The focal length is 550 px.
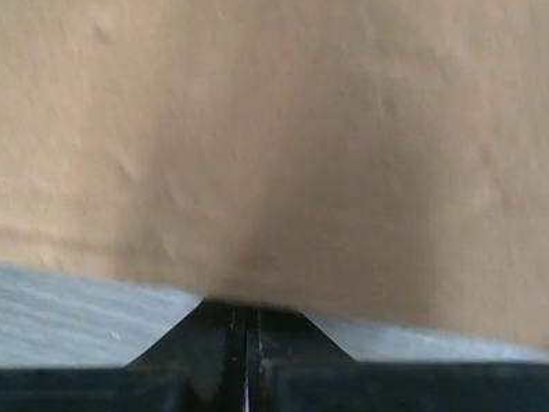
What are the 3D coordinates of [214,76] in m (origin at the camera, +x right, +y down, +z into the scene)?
(-0.010, -0.020, 0.086)

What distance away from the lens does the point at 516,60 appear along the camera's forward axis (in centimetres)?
8.3

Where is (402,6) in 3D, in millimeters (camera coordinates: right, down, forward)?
(19, -30, 81)

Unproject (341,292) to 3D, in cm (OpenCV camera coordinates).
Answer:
(1.1, 1.5, 9.4)

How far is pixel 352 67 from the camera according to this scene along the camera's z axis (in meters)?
0.085

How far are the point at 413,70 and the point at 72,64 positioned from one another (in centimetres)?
5.4

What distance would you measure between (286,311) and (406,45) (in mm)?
51

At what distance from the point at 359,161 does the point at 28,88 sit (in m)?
0.055

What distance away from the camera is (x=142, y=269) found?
3.69 inches

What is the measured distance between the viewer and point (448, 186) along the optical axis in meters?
0.089

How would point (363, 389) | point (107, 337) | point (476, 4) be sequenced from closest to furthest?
1. point (363, 389)
2. point (476, 4)
3. point (107, 337)

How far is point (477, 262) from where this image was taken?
92 mm

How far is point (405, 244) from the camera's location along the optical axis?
0.300 feet

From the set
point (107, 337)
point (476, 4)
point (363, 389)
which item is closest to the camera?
point (363, 389)

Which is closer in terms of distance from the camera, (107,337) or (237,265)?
(237,265)

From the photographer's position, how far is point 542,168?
0.287ft

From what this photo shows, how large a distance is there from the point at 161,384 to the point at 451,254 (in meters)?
0.066

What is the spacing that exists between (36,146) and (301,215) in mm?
46

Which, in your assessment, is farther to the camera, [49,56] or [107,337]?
[107,337]

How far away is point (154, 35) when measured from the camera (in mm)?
84

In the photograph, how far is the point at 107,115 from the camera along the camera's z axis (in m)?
0.088
